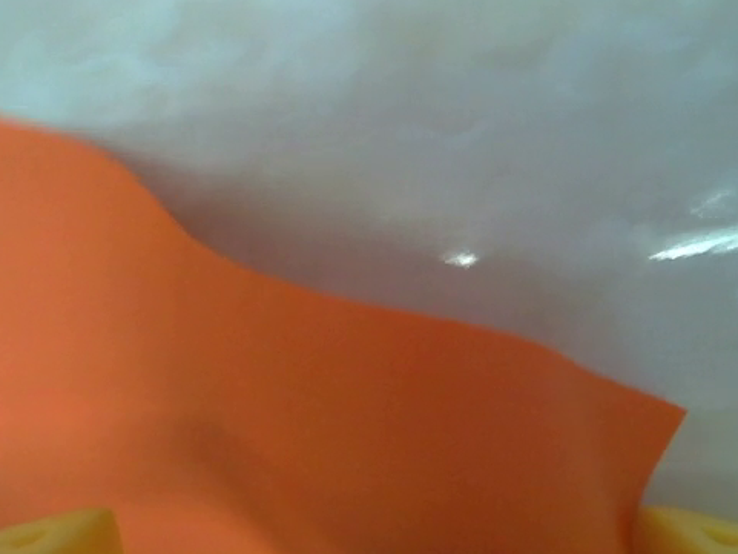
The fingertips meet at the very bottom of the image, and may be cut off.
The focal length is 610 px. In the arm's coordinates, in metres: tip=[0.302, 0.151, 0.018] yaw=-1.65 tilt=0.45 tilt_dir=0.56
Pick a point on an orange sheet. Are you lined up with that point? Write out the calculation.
Orange sheet: at (349, 485)
Spot straight below the gripper: (389, 514)
Offset right in the image: about -0.006 m
Offset up in the image: about 0.005 m
Image right, in the arm's axes = (cos(yaw), sin(yaw)) = (cos(-1.65), sin(-1.65)) = (-0.079, -0.997)
Image up, in the arm's axes = (-sin(yaw), cos(yaw)) = (0.997, -0.079)
Move = offset right * image right + offset up * image up = -0.006 * (-0.079, -0.997) + 0.005 * (0.997, -0.079) = (0.005, 0.006) m
New position = tip + move = (0.302, 0.151) + (0.005, 0.006) = (0.307, 0.157) m
Distance to move = sqrt(0.005^2 + 0.006^2) = 0.008 m
Lined up (within 0.02 m)? 0.008 < 0.02, so yes
